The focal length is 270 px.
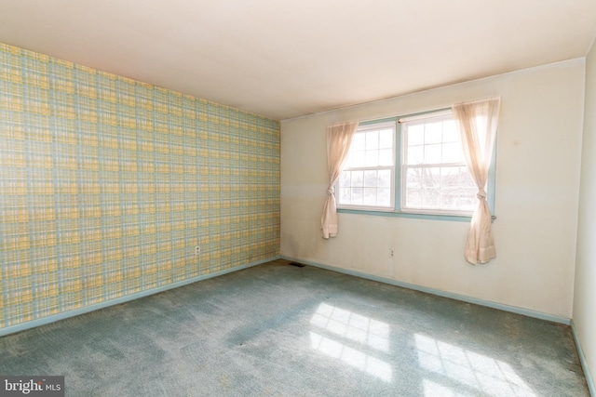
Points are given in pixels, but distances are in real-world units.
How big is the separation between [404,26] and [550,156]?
1934mm

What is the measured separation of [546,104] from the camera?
8.63 feet

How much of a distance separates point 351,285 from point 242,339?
1.77 meters

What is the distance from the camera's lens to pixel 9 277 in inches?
94.2

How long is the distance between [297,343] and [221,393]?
742 mm

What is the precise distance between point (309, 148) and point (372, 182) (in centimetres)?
125

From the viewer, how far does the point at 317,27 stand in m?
2.05

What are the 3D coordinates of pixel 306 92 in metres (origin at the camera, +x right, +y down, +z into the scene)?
(0.11, -1.34, 3.46)

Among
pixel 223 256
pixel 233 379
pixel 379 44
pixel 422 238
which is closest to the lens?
pixel 233 379

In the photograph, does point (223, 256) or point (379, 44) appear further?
point (223, 256)

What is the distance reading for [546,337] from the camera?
2.37 meters

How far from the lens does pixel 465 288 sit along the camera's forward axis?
123 inches

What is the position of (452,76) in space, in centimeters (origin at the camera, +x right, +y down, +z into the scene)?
(164, -130, 291)

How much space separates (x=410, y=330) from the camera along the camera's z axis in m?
2.50

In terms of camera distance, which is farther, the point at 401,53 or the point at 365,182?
the point at 365,182

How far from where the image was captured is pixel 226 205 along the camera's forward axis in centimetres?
415

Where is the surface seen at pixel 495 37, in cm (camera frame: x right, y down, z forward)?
(156, -127, 216)

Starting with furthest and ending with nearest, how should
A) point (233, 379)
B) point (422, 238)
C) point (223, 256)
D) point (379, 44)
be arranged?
point (223, 256) > point (422, 238) > point (379, 44) > point (233, 379)

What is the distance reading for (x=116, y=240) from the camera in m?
3.03

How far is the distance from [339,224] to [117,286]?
2.95m

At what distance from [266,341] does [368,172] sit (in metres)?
2.62

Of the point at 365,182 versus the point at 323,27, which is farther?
the point at 365,182

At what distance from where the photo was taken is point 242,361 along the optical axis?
2035mm
